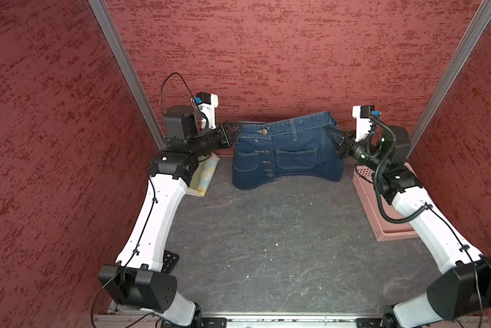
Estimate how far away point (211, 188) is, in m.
1.104
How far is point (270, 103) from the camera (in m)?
1.030
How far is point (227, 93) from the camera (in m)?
0.985
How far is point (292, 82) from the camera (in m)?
0.960
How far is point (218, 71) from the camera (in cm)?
93.0
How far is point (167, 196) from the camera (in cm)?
47.3
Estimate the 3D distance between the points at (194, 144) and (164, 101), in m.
0.592
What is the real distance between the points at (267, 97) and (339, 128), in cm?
42.5
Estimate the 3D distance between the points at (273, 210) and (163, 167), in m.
0.603
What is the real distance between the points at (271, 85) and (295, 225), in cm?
56.4
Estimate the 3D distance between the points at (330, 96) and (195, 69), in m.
0.538
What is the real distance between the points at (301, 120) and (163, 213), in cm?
45.0
